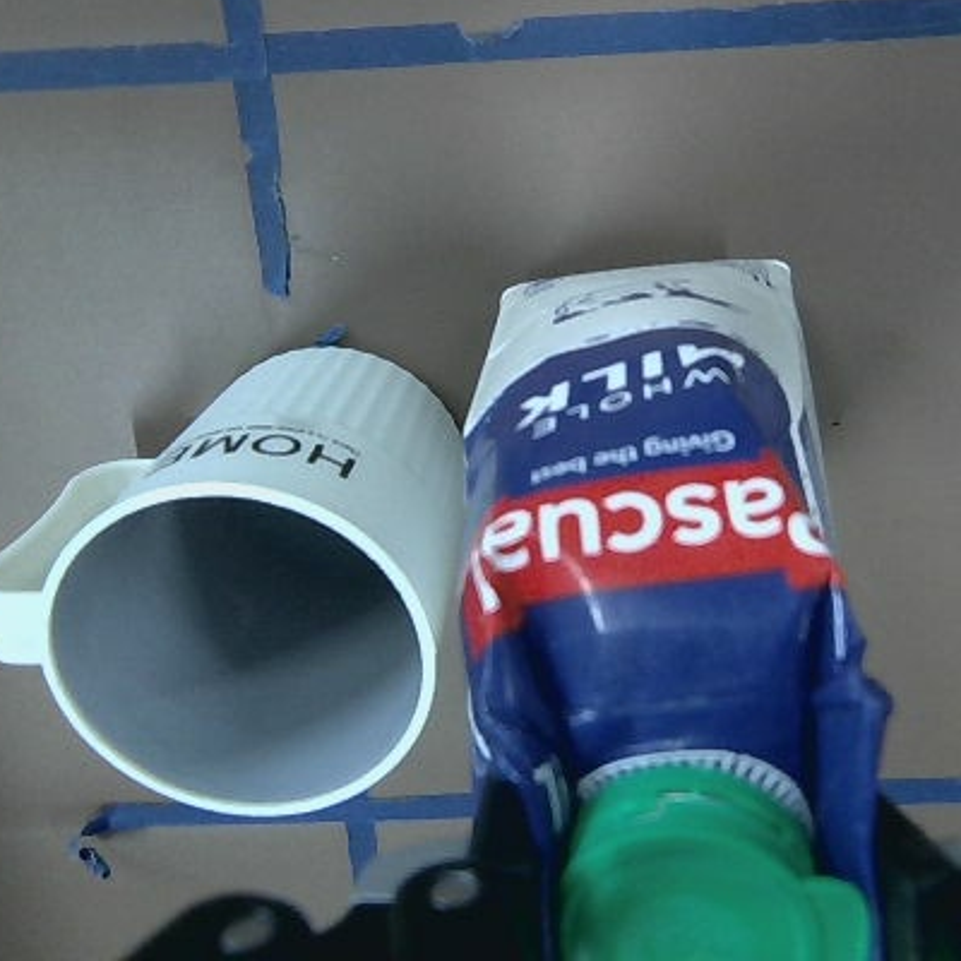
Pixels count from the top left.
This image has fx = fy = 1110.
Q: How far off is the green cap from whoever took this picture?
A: Looks like 12.2cm.
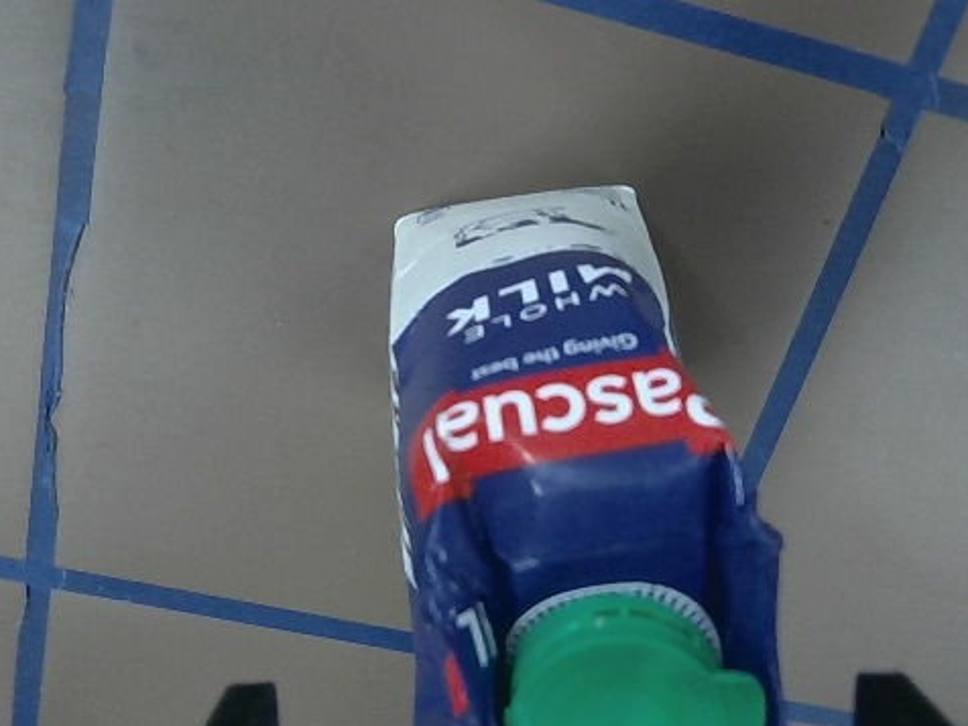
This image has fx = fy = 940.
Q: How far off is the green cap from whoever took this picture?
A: Looks like 12.7cm.
